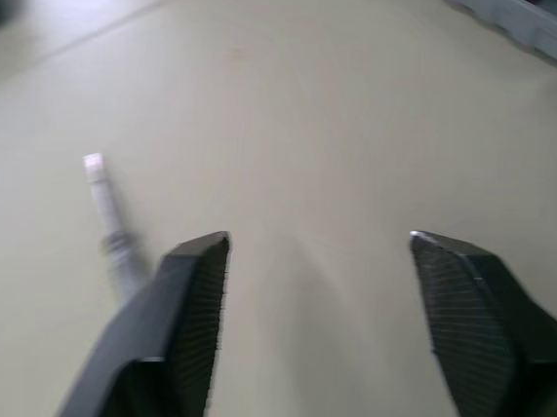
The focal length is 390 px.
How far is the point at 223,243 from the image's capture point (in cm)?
9.6

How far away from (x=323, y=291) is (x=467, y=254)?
65 millimetres

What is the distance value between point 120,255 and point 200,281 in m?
0.101

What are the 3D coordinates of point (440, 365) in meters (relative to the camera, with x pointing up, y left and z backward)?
(-0.034, -0.035, -0.080)

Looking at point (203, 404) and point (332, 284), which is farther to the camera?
point (332, 284)

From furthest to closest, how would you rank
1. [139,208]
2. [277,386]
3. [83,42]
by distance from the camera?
[83,42]
[139,208]
[277,386]

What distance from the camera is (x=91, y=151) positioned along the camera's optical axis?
0.199 metres

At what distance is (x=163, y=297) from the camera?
2.59 inches

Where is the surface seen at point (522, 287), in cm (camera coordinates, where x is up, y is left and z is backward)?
(-1.4, -4.3, -6.5)

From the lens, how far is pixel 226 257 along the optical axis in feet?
0.321

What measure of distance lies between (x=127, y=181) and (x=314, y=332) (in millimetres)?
115

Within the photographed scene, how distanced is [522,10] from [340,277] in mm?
160

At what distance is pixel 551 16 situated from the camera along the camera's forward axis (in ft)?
0.564

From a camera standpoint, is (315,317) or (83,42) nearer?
(315,317)

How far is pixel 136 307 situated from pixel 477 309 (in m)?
0.059

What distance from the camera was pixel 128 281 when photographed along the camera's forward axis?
150 millimetres

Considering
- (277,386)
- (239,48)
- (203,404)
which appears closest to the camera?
(203,404)

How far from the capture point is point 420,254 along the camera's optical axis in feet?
0.314

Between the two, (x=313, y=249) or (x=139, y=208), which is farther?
(x=139, y=208)

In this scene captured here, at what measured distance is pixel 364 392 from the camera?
4.03 inches

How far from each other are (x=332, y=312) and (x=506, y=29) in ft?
0.564

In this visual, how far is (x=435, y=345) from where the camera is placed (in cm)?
8.3

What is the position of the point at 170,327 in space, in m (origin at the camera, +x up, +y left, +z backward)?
(-0.019, 0.017, -0.061)
